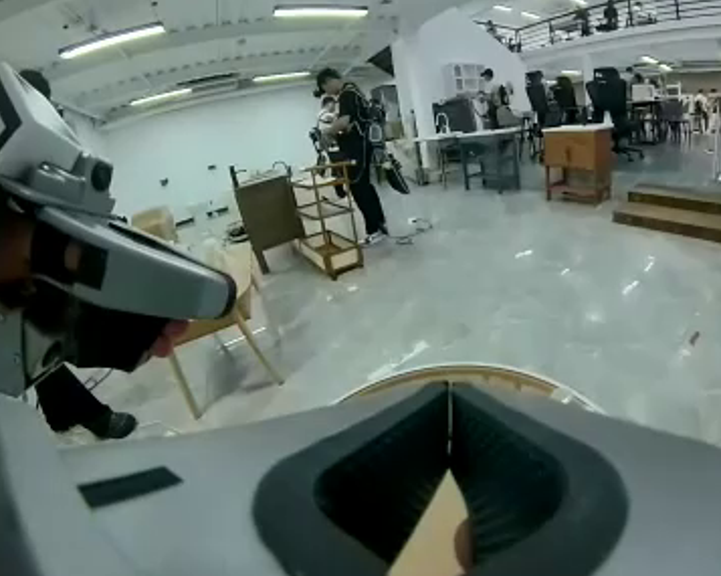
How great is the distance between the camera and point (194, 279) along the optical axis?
15.4 centimetres

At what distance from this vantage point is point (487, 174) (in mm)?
3549

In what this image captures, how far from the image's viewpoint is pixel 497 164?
3283 mm

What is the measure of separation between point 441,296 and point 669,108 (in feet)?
16.174

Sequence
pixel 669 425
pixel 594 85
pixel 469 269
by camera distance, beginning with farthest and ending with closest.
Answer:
pixel 594 85
pixel 469 269
pixel 669 425

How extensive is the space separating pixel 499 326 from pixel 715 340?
0.960m

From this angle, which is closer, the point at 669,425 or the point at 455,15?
the point at 669,425

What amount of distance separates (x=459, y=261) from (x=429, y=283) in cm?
32.1

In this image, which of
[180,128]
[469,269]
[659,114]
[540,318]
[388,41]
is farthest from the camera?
[180,128]

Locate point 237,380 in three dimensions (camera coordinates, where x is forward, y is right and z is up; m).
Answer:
(1.509, -0.595, -0.445)

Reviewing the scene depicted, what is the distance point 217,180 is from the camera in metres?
5.417

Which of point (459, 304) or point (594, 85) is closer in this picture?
point (459, 304)

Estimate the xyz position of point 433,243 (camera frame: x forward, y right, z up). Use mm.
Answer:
(2394, 572, 350)

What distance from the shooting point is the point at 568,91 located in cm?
277.9

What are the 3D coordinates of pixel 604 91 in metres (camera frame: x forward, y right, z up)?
(2.117, 2.514, 2.075)

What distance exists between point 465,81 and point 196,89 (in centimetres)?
475.8

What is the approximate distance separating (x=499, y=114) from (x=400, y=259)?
3.000 metres

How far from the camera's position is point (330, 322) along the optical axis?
5.820 feet

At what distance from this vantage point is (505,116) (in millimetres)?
3479

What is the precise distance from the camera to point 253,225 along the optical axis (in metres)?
2.520

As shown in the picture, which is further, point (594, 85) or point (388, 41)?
point (388, 41)

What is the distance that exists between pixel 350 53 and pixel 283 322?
17.061ft

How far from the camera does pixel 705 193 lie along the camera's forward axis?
1.301 m
